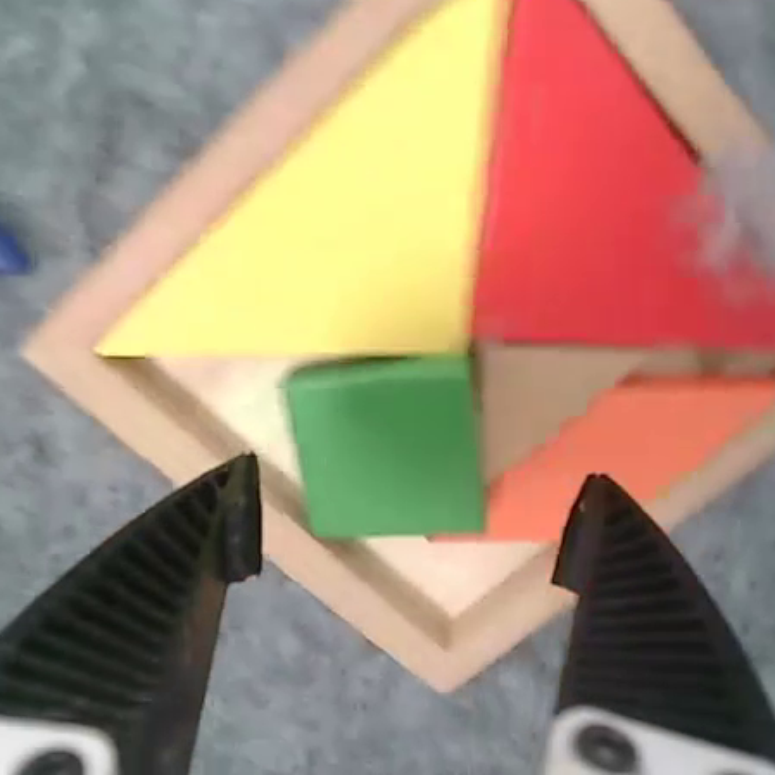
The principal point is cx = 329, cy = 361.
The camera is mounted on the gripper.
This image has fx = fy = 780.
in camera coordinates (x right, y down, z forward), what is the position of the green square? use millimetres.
[11, 13, 149]
